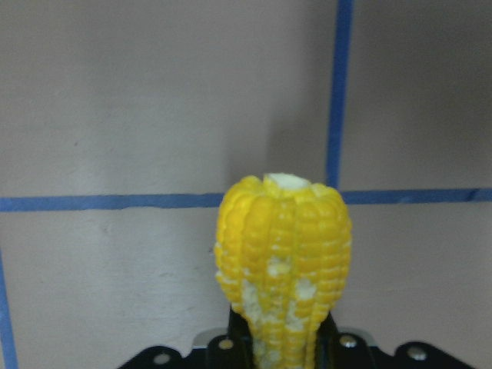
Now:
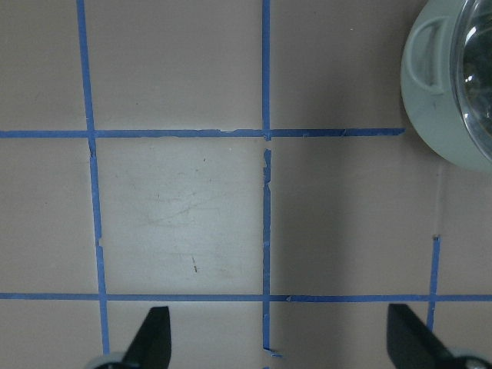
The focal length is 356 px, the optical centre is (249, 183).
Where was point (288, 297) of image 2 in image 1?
out of view
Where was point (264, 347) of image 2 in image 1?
out of view
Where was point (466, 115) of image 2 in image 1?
out of view
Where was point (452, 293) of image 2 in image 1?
out of view
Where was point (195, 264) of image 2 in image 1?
out of view
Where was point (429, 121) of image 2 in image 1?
out of view
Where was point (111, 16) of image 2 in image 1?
out of view
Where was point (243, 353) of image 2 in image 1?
out of view
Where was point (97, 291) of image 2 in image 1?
out of view
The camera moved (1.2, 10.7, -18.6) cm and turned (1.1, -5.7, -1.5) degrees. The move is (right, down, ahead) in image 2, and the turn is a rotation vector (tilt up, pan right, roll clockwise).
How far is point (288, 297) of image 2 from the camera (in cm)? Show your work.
Match in image 1: out of view, so can't triangulate
Depth by eye: about 52.0 cm
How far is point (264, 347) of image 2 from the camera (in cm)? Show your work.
Match in image 1: out of view, so can't triangulate
Depth by eye: about 53.4 cm
